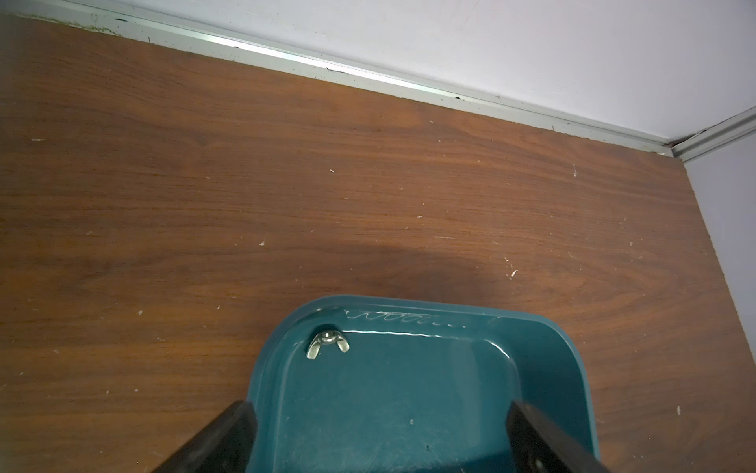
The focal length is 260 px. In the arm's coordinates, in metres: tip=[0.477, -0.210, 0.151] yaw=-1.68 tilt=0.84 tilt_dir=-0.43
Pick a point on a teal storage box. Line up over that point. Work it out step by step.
Teal storage box: at (408, 388)
Where the gripper would land: (325, 376)
Offset right in the picture: about 0.071 m
Offset up in the picture: about -0.010 m
Picture right, in the arm's axes = (cos(yaw), sin(yaw)) = (cos(-1.68), sin(-1.68)) = (-0.109, -0.994)
Picture up, in the arm's axes = (-sin(yaw), cos(yaw)) = (0.994, -0.109)
Move = offset right * picture right + offset up * picture up = 0.071 * (-0.109, -0.994) + (-0.010) * (0.994, -0.109) = (-0.018, -0.069) m
Goal = tip + move = (0.477, -0.210) + (-0.018, -0.069) = (0.459, -0.279) m
Distance to move = sqrt((-0.018)^2 + (-0.069)^2) = 0.071 m
Lined up already (within 0.02 m)? 0.071 >= 0.02, so no
